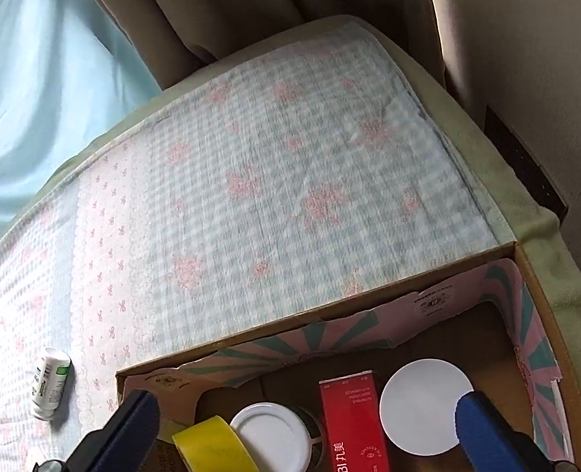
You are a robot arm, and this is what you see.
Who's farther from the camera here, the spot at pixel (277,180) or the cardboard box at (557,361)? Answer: spot at pixel (277,180)
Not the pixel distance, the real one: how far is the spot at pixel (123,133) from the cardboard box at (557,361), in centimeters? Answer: 68.7
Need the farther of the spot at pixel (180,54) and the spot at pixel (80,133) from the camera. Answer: spot at pixel (80,133)
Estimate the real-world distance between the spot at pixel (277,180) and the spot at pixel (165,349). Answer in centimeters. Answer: 22.9
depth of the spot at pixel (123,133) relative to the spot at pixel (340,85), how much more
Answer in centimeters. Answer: 14.2
